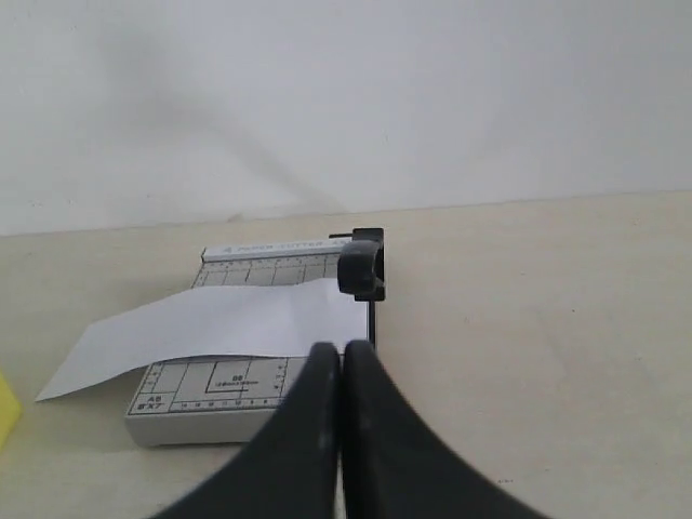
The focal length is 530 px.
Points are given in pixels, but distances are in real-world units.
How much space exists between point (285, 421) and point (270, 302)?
1.340ft

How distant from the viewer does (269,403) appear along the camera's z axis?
0.381m

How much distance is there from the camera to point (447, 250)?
1.957 feet

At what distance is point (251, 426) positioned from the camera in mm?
386

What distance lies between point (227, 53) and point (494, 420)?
462 mm

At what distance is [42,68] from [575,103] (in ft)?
1.998

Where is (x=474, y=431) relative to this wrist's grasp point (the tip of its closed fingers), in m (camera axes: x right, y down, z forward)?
(0.094, 0.108, 0.266)

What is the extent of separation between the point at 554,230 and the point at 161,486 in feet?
1.533

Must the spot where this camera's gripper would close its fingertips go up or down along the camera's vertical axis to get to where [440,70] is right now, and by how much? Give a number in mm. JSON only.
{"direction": "up", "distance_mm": 216}

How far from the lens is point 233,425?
1.266 feet

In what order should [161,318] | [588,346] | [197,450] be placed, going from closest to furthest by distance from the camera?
[197,450] < [588,346] < [161,318]

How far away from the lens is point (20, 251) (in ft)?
2.346

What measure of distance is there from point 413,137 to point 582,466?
396mm

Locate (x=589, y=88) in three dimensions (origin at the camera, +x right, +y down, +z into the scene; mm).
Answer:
(269, -164, 590)

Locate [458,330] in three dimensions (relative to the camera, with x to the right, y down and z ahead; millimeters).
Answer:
(103, 84, 481)

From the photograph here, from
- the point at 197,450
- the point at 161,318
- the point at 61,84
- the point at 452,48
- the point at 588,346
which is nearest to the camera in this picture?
the point at 197,450

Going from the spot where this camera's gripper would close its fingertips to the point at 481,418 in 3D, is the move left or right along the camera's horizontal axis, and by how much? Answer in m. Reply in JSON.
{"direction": "right", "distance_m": 0.102}

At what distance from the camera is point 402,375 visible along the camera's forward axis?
0.441m

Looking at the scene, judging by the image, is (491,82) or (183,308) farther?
(491,82)

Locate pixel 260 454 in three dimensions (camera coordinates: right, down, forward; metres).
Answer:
(-0.012, 0.030, 0.074)

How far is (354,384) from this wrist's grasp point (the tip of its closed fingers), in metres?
0.025

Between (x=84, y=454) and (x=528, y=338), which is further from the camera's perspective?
(x=528, y=338)

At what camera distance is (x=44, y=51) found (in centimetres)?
61.1

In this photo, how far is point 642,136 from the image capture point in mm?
615

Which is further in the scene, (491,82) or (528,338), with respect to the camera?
(491,82)

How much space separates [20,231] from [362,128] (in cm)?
50.5

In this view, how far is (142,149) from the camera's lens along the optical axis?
669mm
